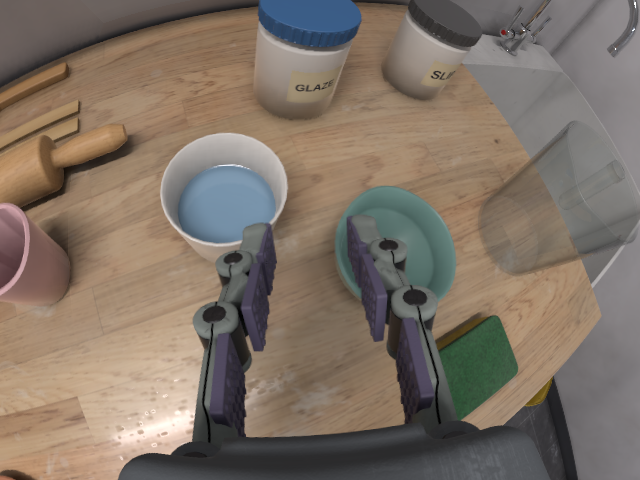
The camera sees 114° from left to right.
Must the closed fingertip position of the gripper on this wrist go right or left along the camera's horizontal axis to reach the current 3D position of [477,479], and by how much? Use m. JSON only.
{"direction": "right", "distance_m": 0.028}

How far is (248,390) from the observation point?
0.225 metres

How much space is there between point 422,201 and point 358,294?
9.9 centimetres

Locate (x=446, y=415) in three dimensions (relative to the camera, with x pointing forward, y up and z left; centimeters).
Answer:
(6.6, -4.3, -3.1)

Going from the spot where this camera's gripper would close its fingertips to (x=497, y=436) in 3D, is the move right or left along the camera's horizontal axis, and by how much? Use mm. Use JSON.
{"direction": "right", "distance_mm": 34}

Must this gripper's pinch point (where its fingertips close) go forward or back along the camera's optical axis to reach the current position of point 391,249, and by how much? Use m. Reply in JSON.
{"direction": "back", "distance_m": 0.020}

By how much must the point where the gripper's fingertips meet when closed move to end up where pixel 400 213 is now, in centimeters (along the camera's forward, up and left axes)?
(13.7, 3.2, -7.5)

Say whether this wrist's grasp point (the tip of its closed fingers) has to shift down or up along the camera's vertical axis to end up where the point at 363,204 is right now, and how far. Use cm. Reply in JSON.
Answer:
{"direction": "up", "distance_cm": 3.7}

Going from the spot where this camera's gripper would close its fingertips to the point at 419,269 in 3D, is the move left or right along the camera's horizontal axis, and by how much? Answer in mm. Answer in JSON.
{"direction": "right", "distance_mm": 91}

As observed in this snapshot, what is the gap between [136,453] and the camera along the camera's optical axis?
0.186 metres

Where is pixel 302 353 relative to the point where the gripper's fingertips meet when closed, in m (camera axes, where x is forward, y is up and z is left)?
(0.104, -0.081, 0.010)

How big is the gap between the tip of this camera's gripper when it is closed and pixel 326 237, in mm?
142

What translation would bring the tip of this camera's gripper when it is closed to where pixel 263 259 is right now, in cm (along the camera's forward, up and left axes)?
(-1.3, 0.1, 1.9)

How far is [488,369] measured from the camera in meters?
0.236

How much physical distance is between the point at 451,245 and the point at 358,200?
3.42 inches

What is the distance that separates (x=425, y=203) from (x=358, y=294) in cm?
10.0

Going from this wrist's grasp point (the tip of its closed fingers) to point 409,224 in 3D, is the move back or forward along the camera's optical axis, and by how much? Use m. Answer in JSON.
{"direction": "forward", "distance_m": 0.139}

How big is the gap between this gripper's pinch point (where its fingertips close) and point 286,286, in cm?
12.5

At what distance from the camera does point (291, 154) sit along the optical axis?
11.91 inches

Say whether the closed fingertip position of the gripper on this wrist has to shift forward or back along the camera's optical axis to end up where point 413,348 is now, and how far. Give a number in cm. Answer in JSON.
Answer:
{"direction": "back", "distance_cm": 6.1}
